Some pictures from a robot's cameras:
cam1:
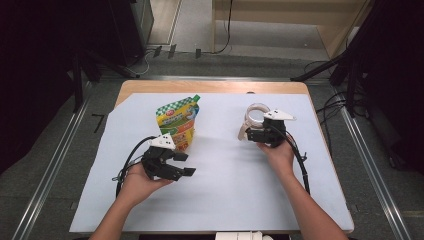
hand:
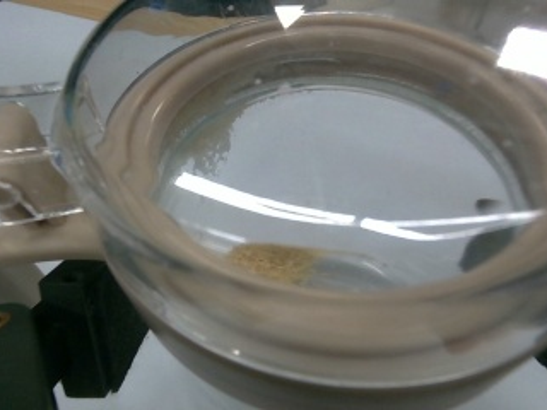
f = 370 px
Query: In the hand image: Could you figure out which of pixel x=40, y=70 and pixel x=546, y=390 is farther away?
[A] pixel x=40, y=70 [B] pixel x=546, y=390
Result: A
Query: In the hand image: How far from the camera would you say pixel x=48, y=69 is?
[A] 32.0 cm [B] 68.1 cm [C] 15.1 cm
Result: A
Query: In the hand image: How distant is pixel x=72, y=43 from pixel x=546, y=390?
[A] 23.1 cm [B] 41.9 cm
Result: B
